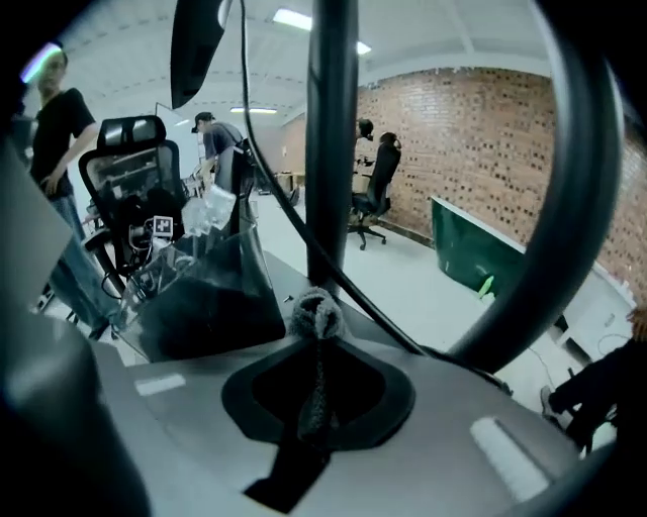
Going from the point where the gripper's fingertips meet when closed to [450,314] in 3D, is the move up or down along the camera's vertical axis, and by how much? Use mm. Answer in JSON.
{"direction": "down", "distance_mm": 366}

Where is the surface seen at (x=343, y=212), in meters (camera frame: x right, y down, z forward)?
(0.020, -0.049, 0.156)

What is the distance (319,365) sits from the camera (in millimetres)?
95

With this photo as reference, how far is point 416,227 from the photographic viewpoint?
6.601ft

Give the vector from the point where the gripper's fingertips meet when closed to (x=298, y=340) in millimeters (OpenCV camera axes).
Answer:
(-9, -1, -17)

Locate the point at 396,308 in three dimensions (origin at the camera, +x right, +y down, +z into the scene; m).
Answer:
(0.512, 0.353, 0.997)

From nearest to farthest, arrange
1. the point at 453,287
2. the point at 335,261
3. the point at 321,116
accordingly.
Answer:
the point at 321,116 < the point at 335,261 < the point at 453,287

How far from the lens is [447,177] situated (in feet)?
4.743

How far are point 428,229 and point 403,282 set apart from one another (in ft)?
3.782

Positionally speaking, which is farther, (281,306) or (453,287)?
(453,287)

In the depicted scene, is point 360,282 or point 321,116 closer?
point 321,116

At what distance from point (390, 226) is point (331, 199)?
2481 mm

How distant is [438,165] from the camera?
1.476 metres

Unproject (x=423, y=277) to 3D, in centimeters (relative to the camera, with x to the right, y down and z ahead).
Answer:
(94.4, 17.7, 131.3)

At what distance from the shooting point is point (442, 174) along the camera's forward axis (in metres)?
1.483

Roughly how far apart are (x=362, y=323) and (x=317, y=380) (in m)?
0.069

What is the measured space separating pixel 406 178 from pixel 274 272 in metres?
2.375

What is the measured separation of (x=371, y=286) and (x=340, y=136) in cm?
118.9

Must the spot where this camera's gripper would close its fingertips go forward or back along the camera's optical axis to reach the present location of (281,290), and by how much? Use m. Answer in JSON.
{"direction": "forward", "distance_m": 0.081}

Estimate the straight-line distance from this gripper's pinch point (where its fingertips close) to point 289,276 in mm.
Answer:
119

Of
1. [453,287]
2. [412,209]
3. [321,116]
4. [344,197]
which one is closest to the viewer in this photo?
[321,116]

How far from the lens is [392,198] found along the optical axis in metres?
2.163

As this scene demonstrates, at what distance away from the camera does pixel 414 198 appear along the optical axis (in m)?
1.885

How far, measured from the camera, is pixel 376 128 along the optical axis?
190.8cm

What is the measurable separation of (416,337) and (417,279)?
2.116 ft

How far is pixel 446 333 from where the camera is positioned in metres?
0.789

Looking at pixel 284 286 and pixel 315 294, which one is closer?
pixel 315 294
